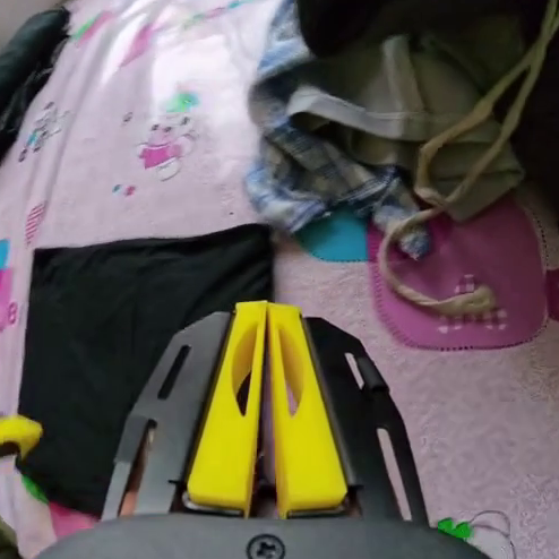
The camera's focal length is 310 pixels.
Given 16 cm, is the spot at pixel x=334, y=89 nearer the camera than that?

Nope

how far away is the spot at pixel x=57, y=316 from the spot at pixel x=379, y=194
Use a full sentence.

From the spot at pixel x=379, y=194 to the spot at pixel x=57, y=316 it is 34.4 cm.

Check if the spot at pixel x=138, y=302 is closer to camera than the spot at pixel x=319, y=80.

Nope

I want to know how far the spot at pixel x=53, y=484 is from the camera. Use a full sentence.

Measured from the camera, the spot at pixel x=53, y=484 is 25.1 cm away.

what's the gap in depth from the spot at pixel x=168, y=271 to the spot at pixel x=57, y=316
Use a full sentence.

Along the viewing axis, the spot at pixel x=57, y=316 lies beyond the spot at pixel x=168, y=271 by 4.5 cm.

Estimate the distance between the camera and the spot at pixel x=379, y=194. Use a full sentence.

The estimated depth of the spot at pixel x=379, y=194 from the camera is 21.3 cm.

